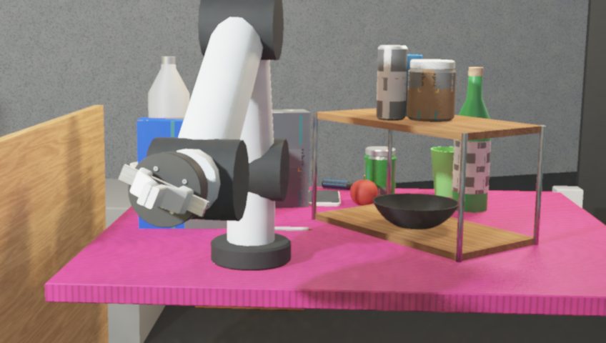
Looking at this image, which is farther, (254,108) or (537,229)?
(537,229)

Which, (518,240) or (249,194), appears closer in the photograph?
(249,194)

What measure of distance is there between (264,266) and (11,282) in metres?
0.463

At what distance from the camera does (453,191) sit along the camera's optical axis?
73.42 inches

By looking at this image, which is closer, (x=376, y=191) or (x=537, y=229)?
(x=537, y=229)

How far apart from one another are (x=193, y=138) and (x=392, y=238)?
0.600m

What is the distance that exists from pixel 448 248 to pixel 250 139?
0.401m

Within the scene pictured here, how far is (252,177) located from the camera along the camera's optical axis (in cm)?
137.2

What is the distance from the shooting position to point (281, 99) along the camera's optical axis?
5.362 m

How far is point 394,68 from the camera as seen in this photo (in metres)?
1.569

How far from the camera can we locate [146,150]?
1627mm

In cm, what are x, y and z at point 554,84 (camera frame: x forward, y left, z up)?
(614.2, -175.7, 60.7)

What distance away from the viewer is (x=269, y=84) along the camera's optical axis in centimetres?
133.8

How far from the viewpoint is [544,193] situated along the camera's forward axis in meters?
2.071

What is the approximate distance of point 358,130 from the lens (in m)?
5.601

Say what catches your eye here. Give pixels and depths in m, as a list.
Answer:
- screwdriver (336, 184): 2.061 m

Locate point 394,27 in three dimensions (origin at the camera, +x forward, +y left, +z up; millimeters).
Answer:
(5583, -579, 916)

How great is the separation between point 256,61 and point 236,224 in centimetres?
29.7
